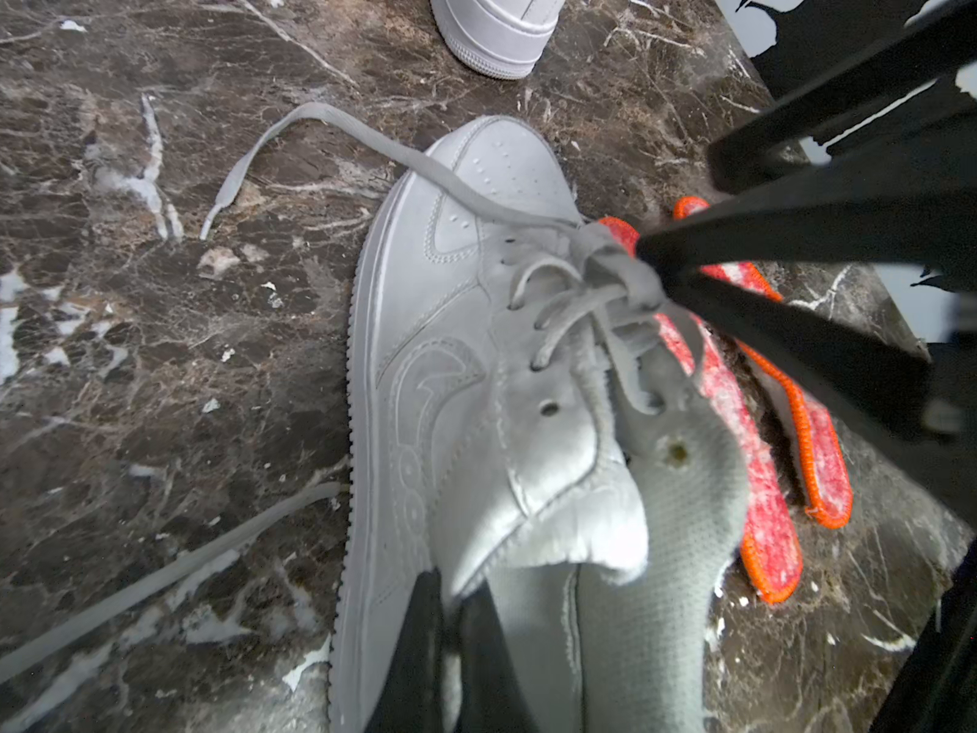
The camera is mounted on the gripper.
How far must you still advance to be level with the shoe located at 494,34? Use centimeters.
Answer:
25.1
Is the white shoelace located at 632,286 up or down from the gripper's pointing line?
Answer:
up
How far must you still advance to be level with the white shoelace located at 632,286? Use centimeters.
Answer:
3.1
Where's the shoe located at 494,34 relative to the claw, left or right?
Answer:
right
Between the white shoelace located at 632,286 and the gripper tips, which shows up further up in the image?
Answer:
the white shoelace located at 632,286
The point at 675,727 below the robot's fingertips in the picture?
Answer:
yes
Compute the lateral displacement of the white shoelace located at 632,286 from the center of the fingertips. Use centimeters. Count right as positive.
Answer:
4.5
